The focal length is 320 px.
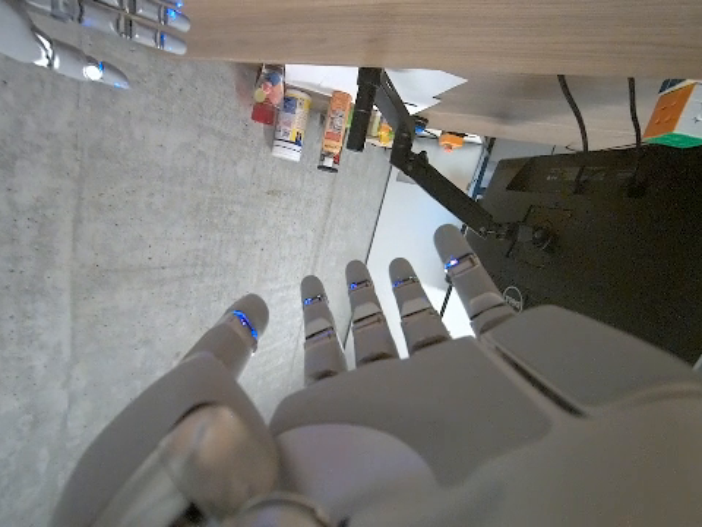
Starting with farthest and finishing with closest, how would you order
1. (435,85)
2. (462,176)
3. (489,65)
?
1. (462,176)
2. (435,85)
3. (489,65)

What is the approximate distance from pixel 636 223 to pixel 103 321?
3.747ft

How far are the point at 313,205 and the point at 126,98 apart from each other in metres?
0.92

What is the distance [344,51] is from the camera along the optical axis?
0.52 m

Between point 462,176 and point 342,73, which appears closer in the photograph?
point 342,73

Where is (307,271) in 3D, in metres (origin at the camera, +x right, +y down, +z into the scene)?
(-0.234, 0.040, 1.670)

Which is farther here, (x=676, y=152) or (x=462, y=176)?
(x=462, y=176)

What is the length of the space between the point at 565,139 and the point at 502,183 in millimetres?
222

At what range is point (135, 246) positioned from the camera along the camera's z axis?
2.590 ft

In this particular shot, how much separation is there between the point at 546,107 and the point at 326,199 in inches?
39.93

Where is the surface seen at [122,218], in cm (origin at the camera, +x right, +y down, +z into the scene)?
(-57.2, -10.3, 74.0)

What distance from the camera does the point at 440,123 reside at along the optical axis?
117.4 centimetres

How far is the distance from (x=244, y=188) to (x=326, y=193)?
0.59 metres

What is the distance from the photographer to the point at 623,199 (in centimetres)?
65.3

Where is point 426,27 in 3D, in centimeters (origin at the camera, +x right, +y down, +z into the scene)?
(8.4, -25.4, 41.0)

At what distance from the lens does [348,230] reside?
199.2 cm

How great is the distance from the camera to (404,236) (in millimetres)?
2287

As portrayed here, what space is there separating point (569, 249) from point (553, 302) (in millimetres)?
100

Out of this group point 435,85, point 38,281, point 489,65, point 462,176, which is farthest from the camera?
point 462,176

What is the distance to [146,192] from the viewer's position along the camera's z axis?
30.81 inches

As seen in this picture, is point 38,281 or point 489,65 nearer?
point 489,65

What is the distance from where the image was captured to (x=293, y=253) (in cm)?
149.4

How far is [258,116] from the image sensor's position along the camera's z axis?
39.44 inches
